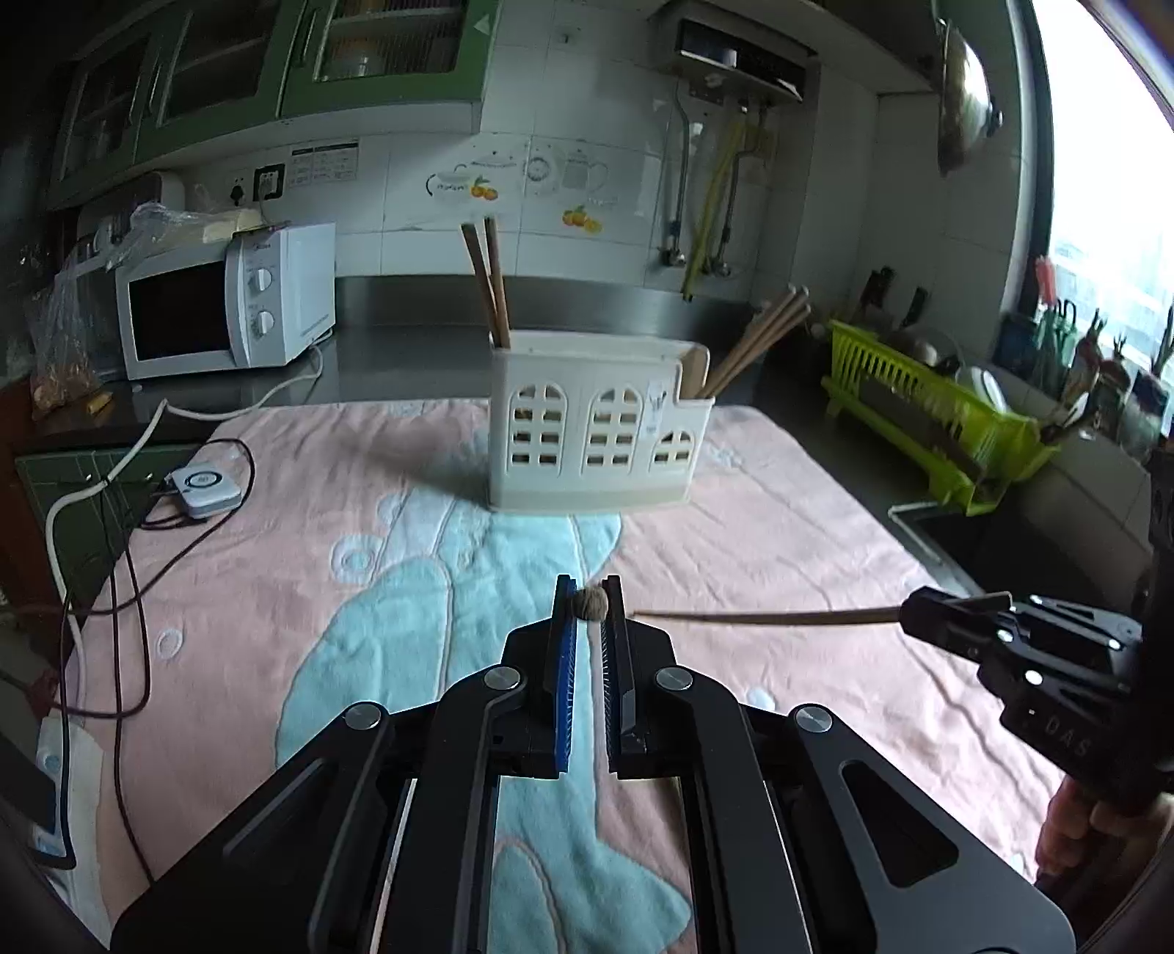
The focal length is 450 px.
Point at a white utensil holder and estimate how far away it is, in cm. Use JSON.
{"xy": [599, 434], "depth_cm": 36.6}
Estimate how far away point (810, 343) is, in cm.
98.2
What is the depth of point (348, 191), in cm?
78.8
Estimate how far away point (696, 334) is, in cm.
119.0
